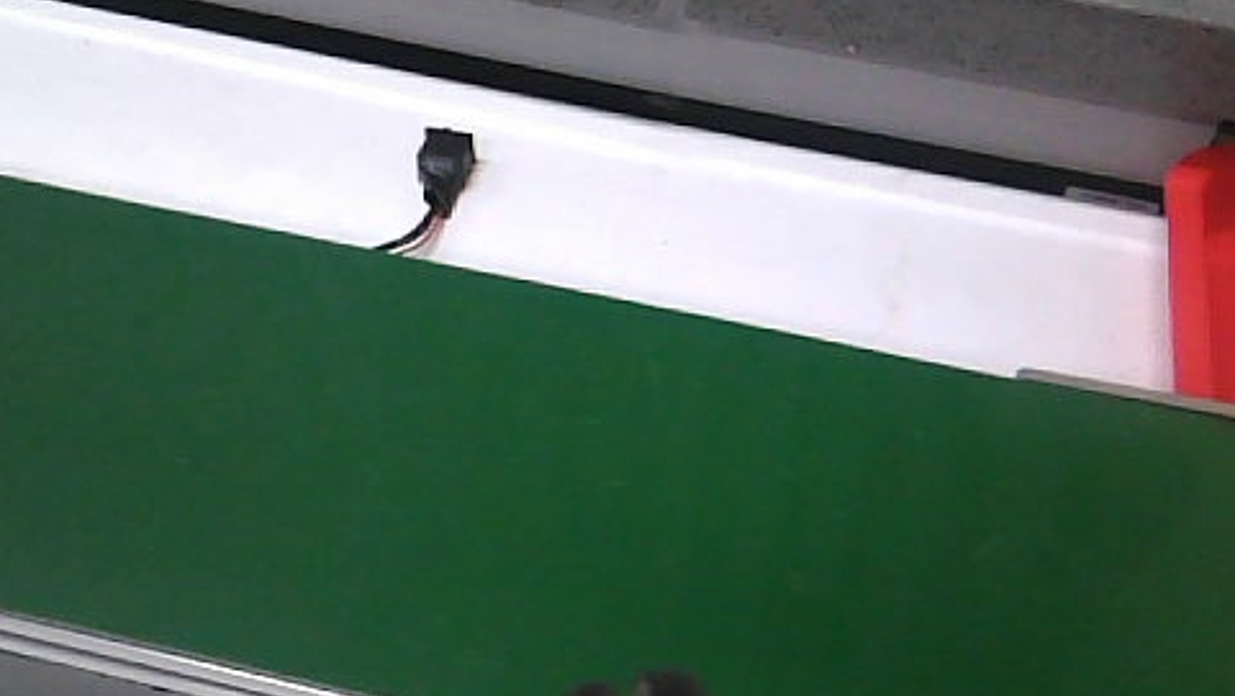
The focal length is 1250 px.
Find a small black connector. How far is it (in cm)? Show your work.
Position in the image: (448, 157)
Edge pixels: (446, 129), (446, 217)
Size in the image = 217 - 129 = 88 px
Physical size ≈ 3.7 cm
Depth = focal length · physical size / size in the image = 1250 · 3.7 / 88 = 52.6 cm
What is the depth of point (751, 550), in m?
0.330
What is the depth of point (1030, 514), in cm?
33.9
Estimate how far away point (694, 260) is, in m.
0.490
